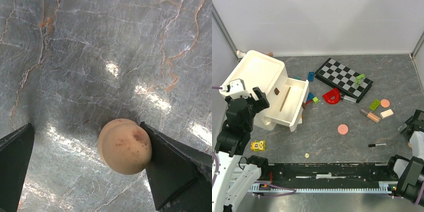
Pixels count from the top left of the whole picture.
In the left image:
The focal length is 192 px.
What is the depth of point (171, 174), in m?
0.09
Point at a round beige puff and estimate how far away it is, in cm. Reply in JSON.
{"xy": [124, 145], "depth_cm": 11.7}
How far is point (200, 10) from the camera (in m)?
0.13
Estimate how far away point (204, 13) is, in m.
0.13
